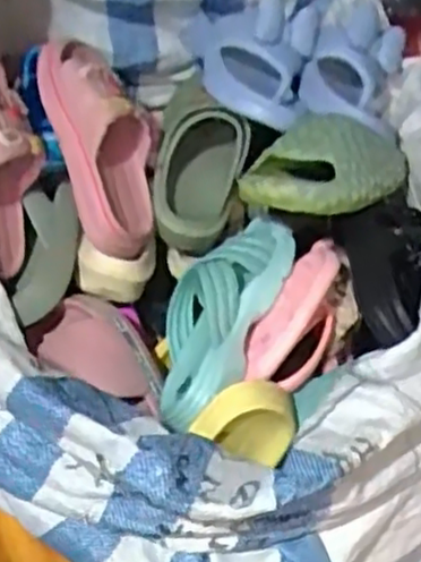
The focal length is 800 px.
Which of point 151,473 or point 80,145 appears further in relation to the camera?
point 80,145

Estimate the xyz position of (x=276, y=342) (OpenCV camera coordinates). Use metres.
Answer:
(0.060, 0.057, 0.721)

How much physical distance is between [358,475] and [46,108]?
487mm

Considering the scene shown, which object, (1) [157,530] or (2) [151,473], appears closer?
(2) [151,473]

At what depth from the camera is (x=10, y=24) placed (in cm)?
91.8

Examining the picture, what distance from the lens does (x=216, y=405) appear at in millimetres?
685

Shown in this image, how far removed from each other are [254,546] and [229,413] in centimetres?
11.4

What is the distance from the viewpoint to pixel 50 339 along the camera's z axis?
812 mm

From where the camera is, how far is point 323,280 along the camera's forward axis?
732 mm

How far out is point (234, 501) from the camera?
56.0cm

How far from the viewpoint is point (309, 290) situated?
729 millimetres

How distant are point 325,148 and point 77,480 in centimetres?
38.2

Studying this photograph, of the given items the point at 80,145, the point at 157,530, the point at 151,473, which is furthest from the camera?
the point at 80,145

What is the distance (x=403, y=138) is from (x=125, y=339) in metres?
0.363

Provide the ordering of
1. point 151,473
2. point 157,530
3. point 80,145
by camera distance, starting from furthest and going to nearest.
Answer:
point 80,145 > point 157,530 > point 151,473

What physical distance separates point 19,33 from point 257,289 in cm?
41.5

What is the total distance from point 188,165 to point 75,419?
42.9cm

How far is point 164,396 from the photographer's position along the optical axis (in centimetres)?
76.7

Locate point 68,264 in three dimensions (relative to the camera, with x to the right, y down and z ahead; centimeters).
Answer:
(-15.3, -1.6, 86.7)

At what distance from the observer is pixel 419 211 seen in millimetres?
825

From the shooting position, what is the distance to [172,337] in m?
0.831

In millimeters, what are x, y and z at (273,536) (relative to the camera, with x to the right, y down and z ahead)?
(52, 211, 640)
